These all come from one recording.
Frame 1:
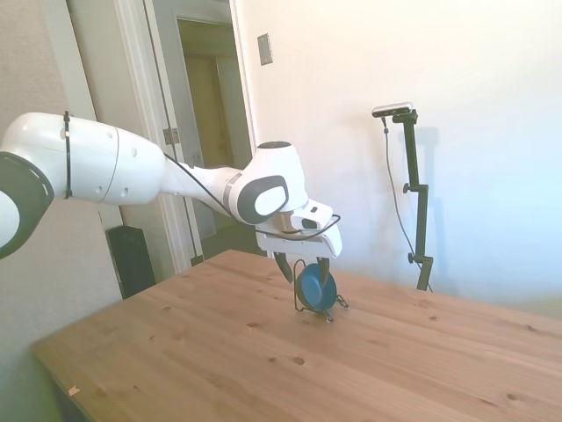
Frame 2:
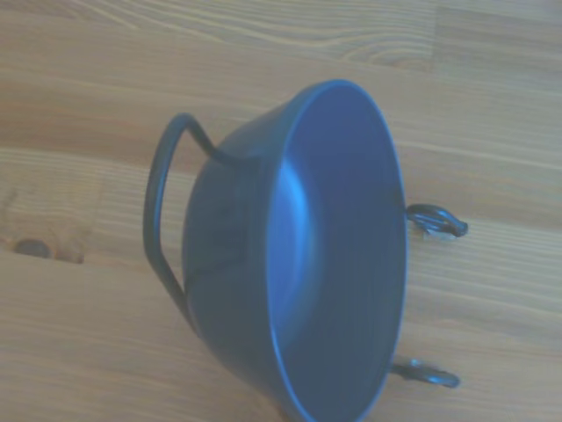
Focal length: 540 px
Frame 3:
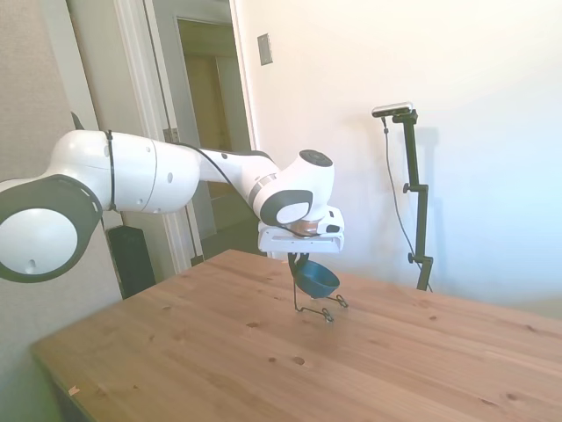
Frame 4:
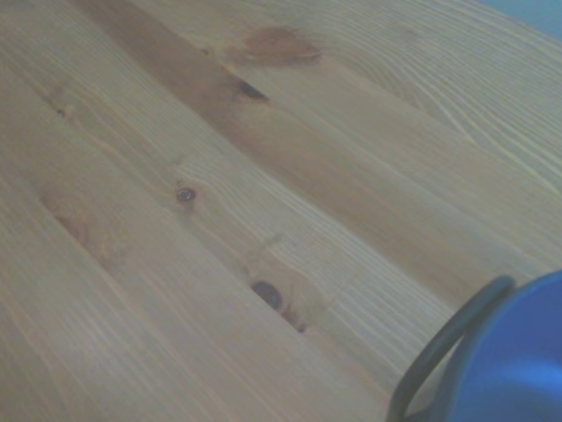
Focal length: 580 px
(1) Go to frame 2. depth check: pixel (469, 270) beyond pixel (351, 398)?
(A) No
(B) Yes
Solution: B
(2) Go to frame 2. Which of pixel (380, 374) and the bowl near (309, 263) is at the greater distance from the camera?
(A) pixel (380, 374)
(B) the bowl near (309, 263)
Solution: B
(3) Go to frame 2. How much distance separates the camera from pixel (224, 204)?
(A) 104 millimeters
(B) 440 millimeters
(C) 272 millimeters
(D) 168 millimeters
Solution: D
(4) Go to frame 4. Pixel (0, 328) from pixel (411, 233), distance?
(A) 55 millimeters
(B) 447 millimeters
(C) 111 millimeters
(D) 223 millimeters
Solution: D
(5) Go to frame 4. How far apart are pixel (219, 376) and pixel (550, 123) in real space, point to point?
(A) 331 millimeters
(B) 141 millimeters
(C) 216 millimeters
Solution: C
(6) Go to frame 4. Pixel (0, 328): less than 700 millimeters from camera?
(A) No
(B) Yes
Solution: B
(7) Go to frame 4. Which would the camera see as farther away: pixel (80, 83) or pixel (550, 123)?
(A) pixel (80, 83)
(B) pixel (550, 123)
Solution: A
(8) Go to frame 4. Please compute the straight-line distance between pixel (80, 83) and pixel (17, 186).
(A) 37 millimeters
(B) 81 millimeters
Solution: B
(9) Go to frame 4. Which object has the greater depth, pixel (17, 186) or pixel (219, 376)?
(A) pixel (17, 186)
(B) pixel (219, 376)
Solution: A
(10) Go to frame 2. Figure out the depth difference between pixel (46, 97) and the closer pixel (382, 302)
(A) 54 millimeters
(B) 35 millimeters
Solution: A
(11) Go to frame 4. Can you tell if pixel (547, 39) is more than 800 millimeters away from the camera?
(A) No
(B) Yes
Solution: A
